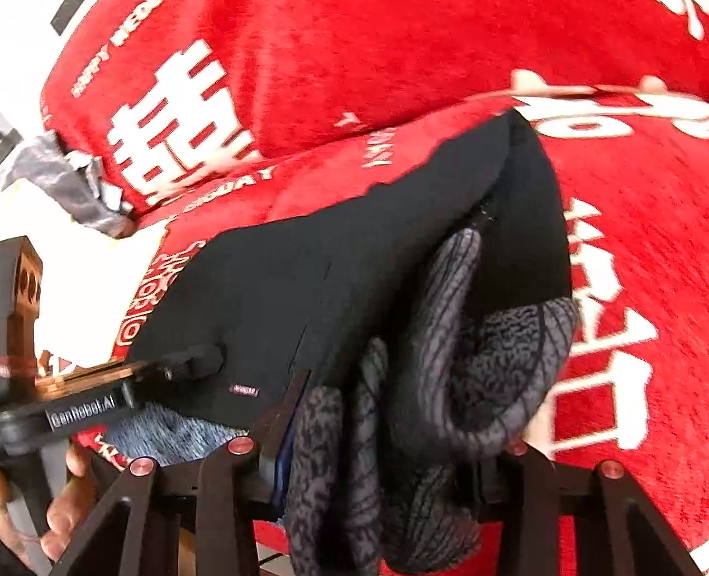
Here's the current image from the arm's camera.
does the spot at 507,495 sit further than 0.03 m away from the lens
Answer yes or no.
yes
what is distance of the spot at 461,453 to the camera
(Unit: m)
0.069
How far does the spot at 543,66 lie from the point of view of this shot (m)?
0.322
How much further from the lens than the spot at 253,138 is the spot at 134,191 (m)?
0.127
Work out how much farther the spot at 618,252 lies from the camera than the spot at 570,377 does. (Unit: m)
0.025
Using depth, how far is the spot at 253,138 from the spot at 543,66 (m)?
0.461
